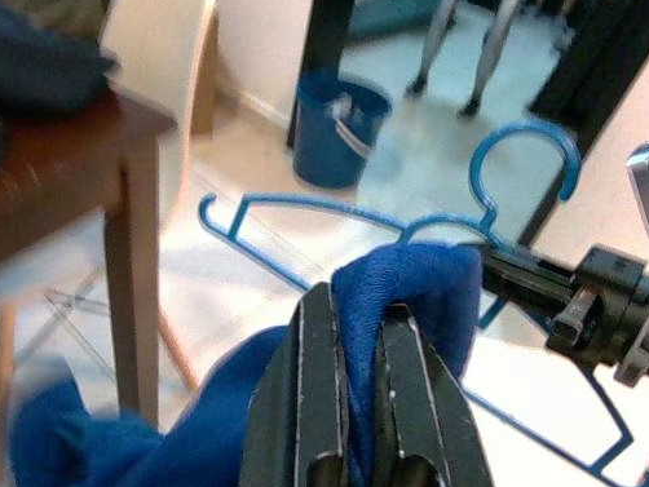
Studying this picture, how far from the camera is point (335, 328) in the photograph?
0.284 ft

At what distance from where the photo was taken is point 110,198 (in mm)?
504

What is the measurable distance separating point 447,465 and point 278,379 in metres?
0.03

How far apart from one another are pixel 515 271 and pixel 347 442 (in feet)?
0.84

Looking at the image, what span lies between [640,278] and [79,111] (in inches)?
18.39

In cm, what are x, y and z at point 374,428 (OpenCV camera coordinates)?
(0.7, 2.7, 7.7)

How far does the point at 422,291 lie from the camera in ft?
0.33

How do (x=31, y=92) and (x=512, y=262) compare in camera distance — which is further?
(x=31, y=92)

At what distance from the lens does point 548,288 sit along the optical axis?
299mm

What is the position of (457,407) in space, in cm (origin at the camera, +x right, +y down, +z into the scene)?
(1.9, 2.3, 7.4)

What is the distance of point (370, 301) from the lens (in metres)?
0.09

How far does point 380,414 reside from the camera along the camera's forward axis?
76 millimetres

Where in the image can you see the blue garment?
(220,419)

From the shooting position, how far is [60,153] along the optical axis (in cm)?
43.5

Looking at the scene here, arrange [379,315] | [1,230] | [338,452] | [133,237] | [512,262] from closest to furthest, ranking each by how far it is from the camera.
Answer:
[338,452] < [379,315] < [512,262] < [1,230] < [133,237]

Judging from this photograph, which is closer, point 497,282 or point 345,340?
point 345,340

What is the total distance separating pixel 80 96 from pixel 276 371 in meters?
0.47

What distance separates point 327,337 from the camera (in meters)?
0.08
